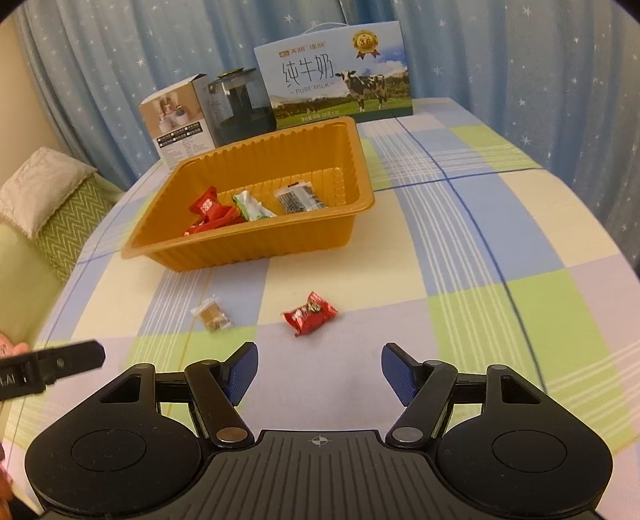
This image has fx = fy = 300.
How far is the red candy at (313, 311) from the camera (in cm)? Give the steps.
True size ≈ 3.6 cm
Endpoints: (292, 327), (327, 301)
Apparent size = sqrt((327 - 292)^2 + (327 - 301)^2) = 44 px
Distance from the camera = focal length * true size / apparent size = 300 * 3.6 / 44 = 24.5 cm
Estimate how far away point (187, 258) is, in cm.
30.8
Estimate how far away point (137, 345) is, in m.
0.274
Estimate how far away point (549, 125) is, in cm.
54.9
